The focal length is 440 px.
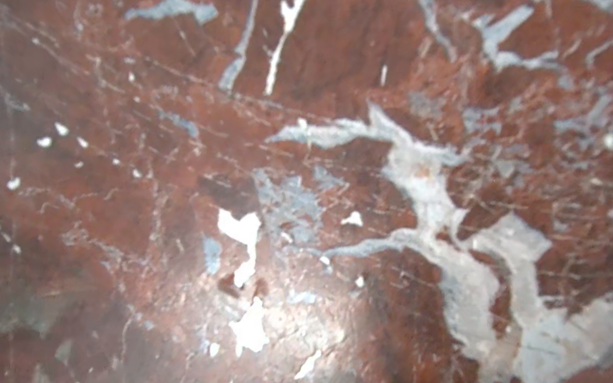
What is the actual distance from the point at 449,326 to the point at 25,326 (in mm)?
116

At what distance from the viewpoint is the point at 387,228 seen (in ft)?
0.32

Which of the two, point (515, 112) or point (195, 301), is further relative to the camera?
point (195, 301)

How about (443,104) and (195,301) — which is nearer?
(443,104)

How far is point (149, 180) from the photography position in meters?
0.12

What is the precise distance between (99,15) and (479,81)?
0.09 meters

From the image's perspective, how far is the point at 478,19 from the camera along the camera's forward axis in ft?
0.28

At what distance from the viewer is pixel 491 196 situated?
0.293 ft

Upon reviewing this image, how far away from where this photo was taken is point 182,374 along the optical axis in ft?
0.40

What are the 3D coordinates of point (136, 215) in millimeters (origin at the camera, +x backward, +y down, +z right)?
(-119, 6, -41)

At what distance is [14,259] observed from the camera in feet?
0.44

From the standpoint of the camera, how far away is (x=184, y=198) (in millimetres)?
114

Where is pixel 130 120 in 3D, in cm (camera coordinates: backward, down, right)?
(-11.6, -1.5, -4.1)

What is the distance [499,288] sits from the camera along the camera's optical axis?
0.298ft

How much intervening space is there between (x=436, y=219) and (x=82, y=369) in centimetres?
10.5

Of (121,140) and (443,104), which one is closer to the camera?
(443,104)

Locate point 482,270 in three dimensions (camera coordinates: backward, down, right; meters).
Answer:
(-0.092, 0.016, 0.039)

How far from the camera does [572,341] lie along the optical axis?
87mm

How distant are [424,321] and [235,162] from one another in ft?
0.18

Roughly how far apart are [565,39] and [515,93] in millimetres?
13

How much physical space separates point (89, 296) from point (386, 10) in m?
0.10
